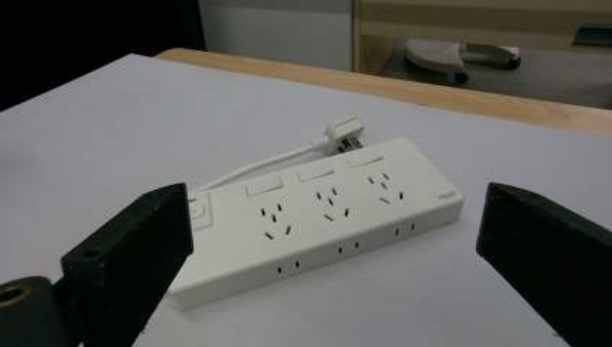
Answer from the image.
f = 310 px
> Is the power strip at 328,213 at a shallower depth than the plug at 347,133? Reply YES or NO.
YES.
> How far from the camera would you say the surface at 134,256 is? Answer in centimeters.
6.7 cm.
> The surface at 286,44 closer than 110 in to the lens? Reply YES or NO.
YES.
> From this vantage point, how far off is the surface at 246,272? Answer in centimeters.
20.1 cm.
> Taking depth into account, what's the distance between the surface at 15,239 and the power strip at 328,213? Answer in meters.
0.273 m.
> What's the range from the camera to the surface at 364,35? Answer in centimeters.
145.9 cm.
